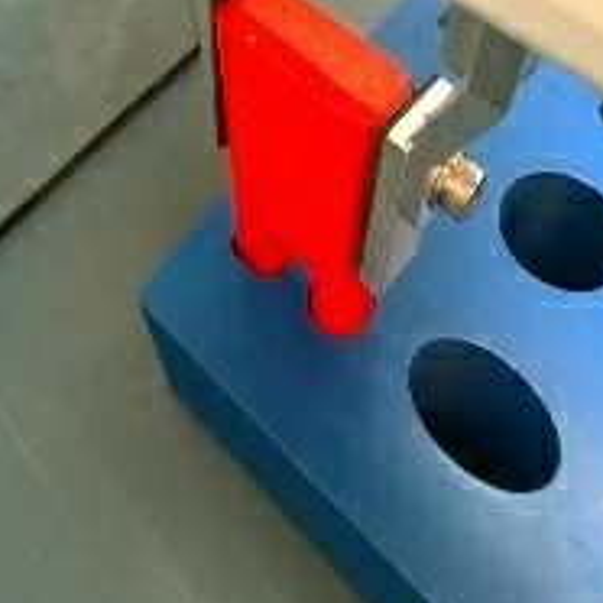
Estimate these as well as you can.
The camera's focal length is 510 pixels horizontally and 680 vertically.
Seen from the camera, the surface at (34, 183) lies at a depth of 0.260 meters.
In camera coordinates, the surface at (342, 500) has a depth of 0.142 meters.
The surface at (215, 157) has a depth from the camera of 0.276 meters.
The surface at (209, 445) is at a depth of 0.201 meters.
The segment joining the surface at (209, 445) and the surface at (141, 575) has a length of 0.043 meters.
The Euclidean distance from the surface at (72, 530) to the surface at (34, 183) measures 0.144 meters.
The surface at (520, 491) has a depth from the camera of 0.180 meters.
